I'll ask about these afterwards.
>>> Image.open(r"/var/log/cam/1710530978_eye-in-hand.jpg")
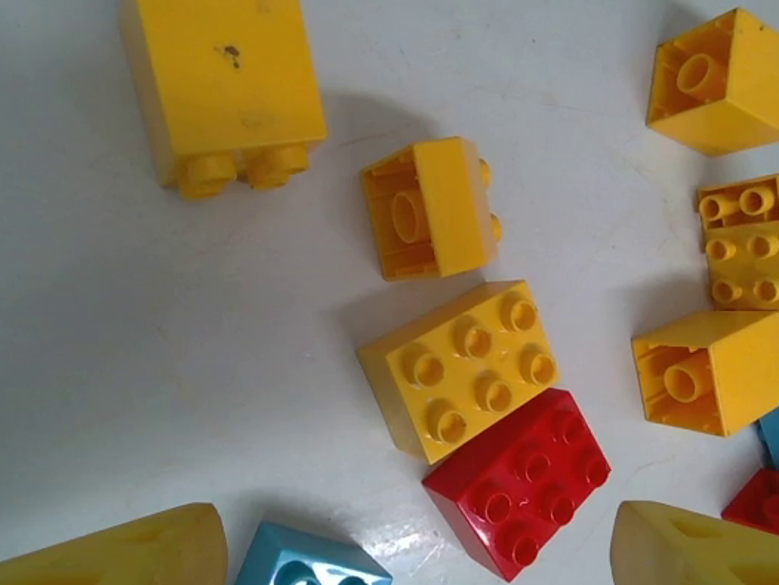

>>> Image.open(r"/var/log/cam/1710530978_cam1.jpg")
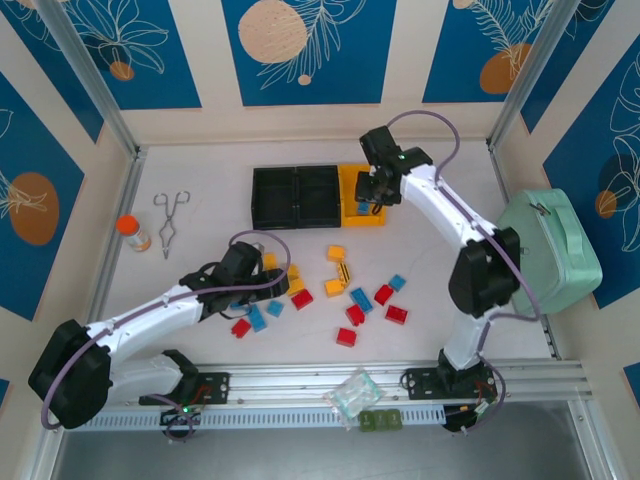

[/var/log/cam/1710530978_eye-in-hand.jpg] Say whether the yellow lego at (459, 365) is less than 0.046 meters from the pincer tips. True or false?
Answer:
false
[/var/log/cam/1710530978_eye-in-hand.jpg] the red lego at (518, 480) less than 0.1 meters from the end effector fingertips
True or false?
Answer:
true
